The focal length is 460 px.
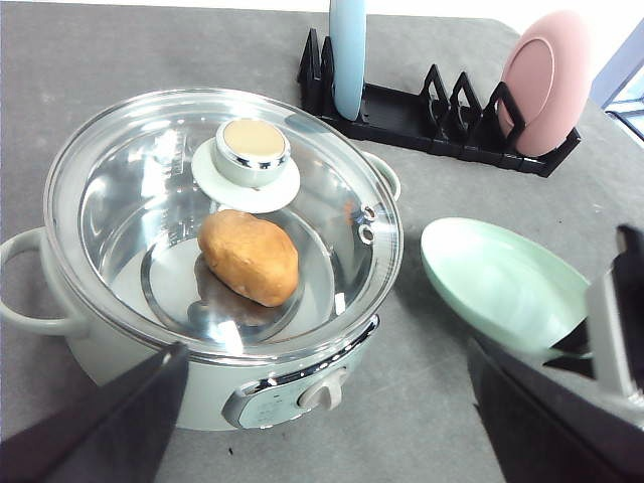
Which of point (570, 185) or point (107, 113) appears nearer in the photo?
point (107, 113)

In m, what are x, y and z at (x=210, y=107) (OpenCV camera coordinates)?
(-0.101, -0.109, 0.374)

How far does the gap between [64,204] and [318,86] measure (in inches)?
14.82

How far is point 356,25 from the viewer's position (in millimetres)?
487

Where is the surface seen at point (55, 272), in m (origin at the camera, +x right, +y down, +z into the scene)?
(-0.164, 0.018, 0.270)

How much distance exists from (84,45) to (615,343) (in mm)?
670

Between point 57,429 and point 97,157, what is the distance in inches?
11.12

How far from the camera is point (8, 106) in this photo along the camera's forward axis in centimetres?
49.7

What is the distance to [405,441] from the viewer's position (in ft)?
1.312

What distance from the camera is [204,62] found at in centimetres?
65.0

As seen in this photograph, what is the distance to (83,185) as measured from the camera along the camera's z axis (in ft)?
1.008

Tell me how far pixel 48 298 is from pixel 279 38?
1.798 feet

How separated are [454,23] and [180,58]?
641mm

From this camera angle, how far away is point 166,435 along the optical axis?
11.1 centimetres

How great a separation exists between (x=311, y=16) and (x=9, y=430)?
0.769 metres

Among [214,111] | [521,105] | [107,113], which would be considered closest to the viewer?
[107,113]

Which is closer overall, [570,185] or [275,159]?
[275,159]

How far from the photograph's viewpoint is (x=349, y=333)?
0.959 ft

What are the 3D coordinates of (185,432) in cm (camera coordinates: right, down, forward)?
(-11.5, 14.7, 35.3)

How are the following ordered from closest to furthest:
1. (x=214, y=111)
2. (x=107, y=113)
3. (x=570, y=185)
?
(x=107, y=113)
(x=214, y=111)
(x=570, y=185)

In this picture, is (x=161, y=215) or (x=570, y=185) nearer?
(x=161, y=215)

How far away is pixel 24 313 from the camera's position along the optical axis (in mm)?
371

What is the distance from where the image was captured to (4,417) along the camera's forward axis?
324 mm
